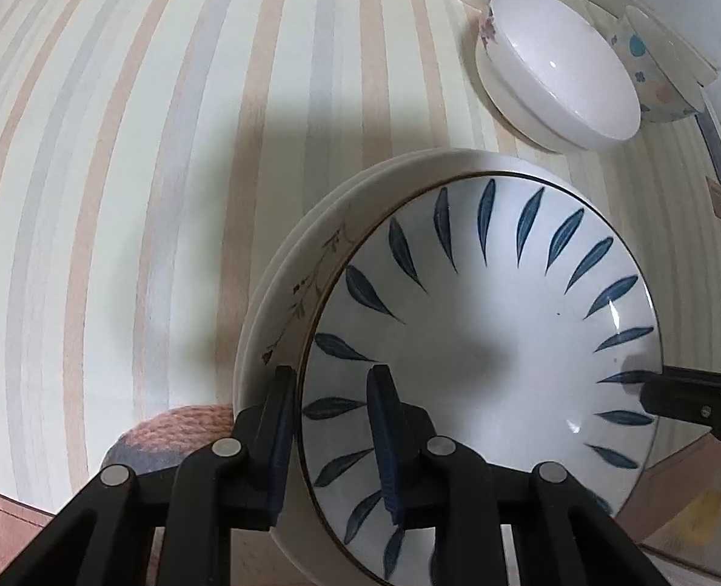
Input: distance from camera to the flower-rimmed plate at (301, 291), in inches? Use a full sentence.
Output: The flower-rimmed plate at (301, 291) is at a depth of 4 in.
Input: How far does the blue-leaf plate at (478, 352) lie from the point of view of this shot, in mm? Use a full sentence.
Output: Measured from the camera, the blue-leaf plate at (478, 352) is 152 mm away.
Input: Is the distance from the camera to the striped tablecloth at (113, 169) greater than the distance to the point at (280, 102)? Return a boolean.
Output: false
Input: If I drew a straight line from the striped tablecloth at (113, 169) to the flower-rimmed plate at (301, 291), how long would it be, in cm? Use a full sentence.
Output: A straight line from the striped tablecloth at (113, 169) to the flower-rimmed plate at (301, 291) would be 12 cm long.
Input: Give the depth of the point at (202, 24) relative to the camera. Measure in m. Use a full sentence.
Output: Seen from the camera, the point at (202, 24) lies at a depth of 0.16 m.
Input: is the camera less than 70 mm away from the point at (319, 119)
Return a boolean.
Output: false
